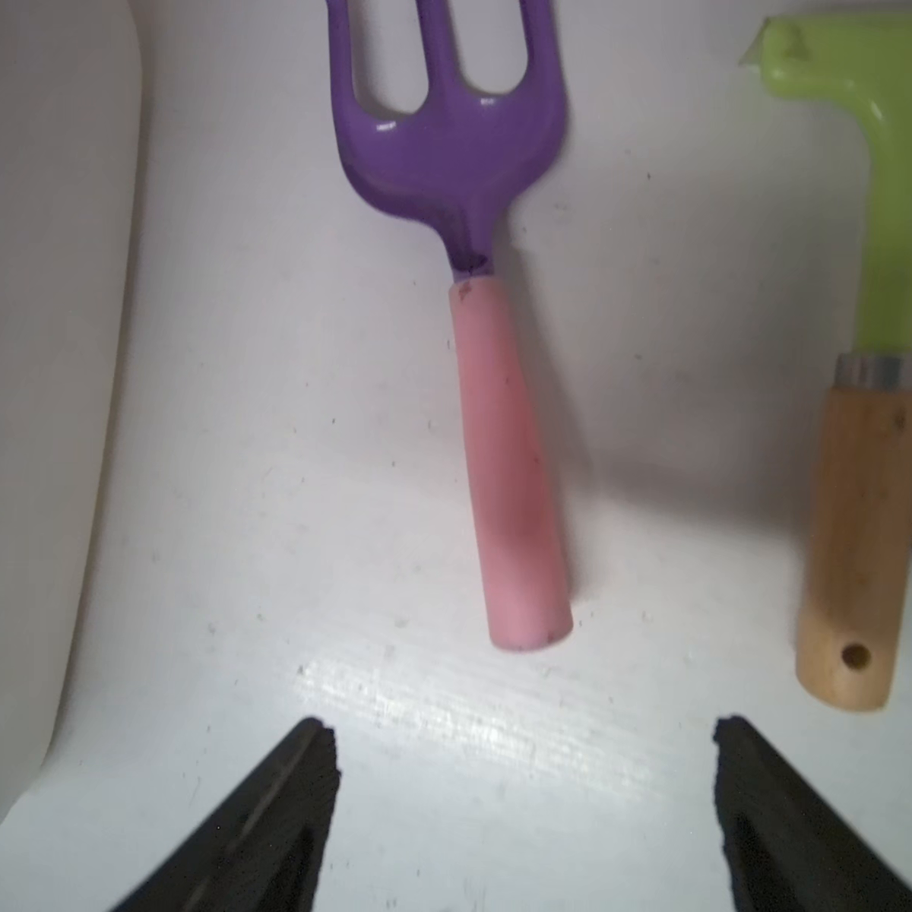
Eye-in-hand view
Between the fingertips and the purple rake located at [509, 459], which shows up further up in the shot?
In the shot, the purple rake located at [509, 459] appears further up.

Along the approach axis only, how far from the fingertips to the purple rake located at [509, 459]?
Roughly 6.8 centimetres ahead of the tips.

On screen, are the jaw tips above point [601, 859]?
Yes.

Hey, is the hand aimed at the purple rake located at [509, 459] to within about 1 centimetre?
no

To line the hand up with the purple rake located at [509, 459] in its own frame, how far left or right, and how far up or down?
It's 0.2 centimetres to the left and 2.1 centimetres up in the gripper's frame.

